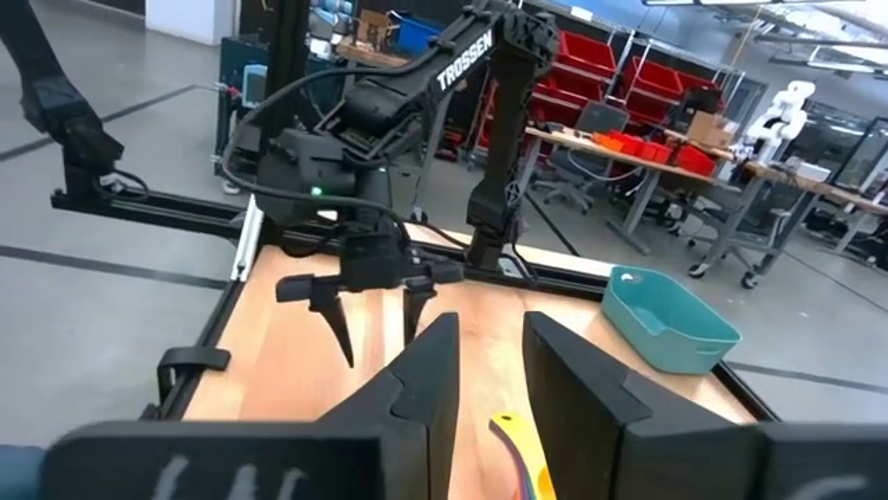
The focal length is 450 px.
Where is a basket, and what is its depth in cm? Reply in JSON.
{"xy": [683, 338], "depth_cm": 62.6}
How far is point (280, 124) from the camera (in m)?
0.59
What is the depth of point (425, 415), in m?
0.06
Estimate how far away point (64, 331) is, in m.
1.44
